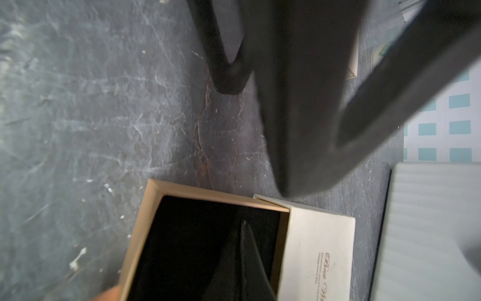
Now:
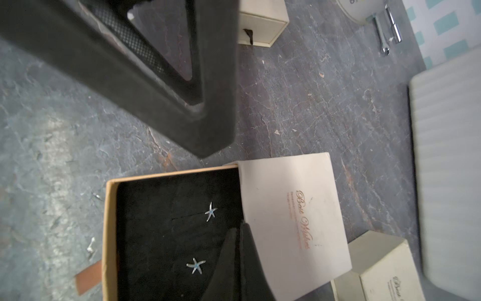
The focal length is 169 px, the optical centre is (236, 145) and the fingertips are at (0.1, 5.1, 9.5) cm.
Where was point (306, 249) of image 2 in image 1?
out of view
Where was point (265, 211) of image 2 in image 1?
[299, 269]
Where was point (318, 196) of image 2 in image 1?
[338, 262]
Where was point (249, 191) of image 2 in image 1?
[292, 243]
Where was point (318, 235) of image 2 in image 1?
out of view
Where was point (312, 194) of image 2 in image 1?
[335, 260]
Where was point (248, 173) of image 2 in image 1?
[294, 222]
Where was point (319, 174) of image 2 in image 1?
[344, 239]
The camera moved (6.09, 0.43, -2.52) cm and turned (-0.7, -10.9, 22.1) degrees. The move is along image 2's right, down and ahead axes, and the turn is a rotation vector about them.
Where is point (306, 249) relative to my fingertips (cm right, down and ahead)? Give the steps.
Match in image 1: out of view, so can't triangulate
Depth ≈ 12.3 cm
Right of the camera ≈ 5.1 cm
Down from the camera ≈ 7.1 cm
From the fingertips = (right, down, depth) − fingertips = (5.1, 7.1, 12.3) − (0.1, 5.1, 9.5) = (5.0, 2.0, 2.8) cm
Is that point where the fingertips would close? no
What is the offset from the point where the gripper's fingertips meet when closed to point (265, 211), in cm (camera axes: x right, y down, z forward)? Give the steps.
Match in image 1: (299, 269)
Lens distortion: small
Without the rotation = (299, 269) rotated by (0.7, 10.9, -22.1) degrees = (386, 238)
Parallax in x = 386 − 265 = 121 px
Pixels from centre = 386 − 236 = 150 px
Depth = (focal length × move right − pixels from centre × move ahead) / parallax = (169 × 6.09 − 150 × (-2.52)) / 121 = (1029.21 − (-378)) / 121 = 1407.21 / 121 = 11.6 cm
Right of the camera ≈ 2.0 cm
Down from the camera ≈ 4.2 cm
From the fingertips = (right, down, depth) − fingertips = (2.0, 4.2, 11.6) − (0.1, 5.1, 9.5) = (1.9, -0.9, 2.1) cm
Is that point where the fingertips would close? no
